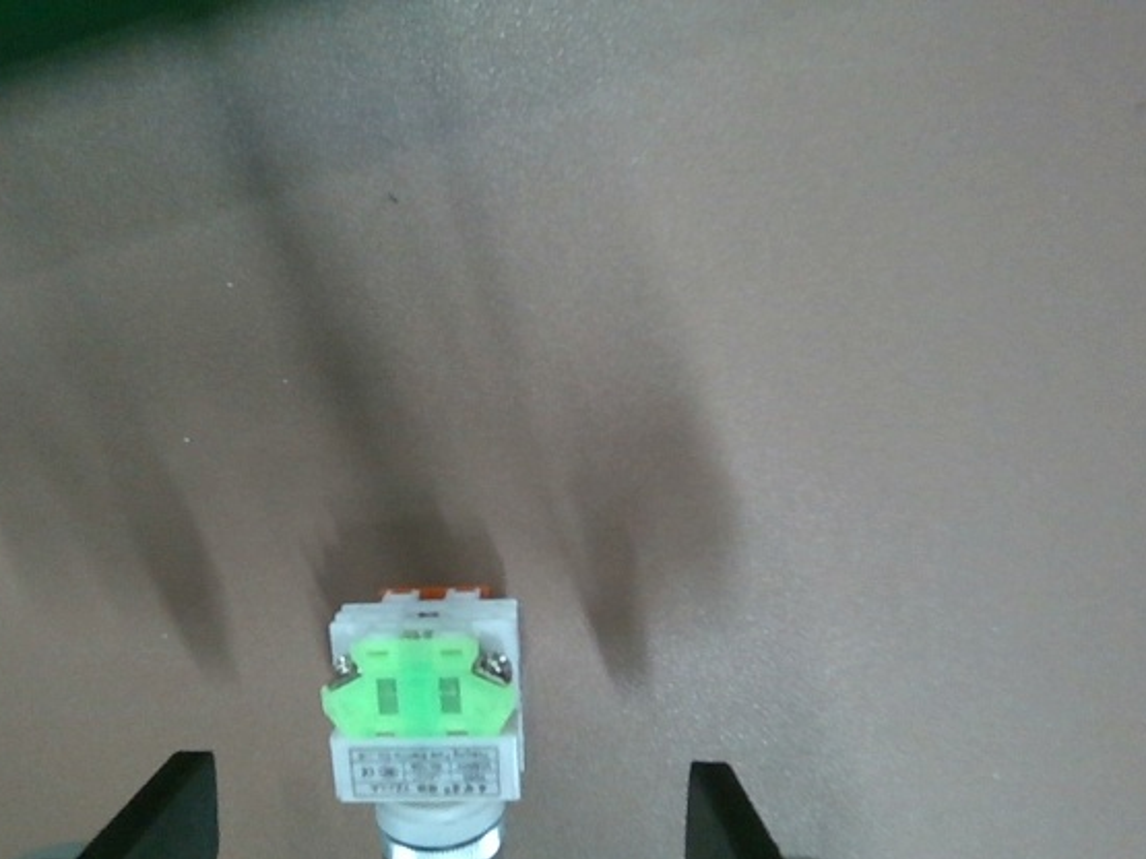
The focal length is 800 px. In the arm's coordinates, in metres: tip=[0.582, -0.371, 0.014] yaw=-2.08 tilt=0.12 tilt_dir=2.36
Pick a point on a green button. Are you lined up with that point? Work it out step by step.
Green button: at (422, 725)
Going straight down, the gripper lands at: (454, 807)
Gap right in the image ≈ -0.005 m
Gap up in the image ≈ 0.021 m
Image right, in the arm's axes = (cos(yaw), sin(yaw)) = (cos(-2.08), sin(-2.08)) = (-0.487, -0.873)
Image up, in the arm's axes = (-sin(yaw), cos(yaw)) = (0.873, -0.487)
Move = gap right · image right + gap up · image up = -0.005 · (-0.487, -0.873) + 0.021 · (0.873, -0.487) = (0.021, -0.006) m
Target = tip + move = (0.582, -0.371) + (0.021, -0.006) = (0.603, -0.377) m
Distance to move = √(0.021² + (-0.006)²) = 0.022 m
Lined up (within 0.02 m)? 0.022 ≥ 0.02, so no
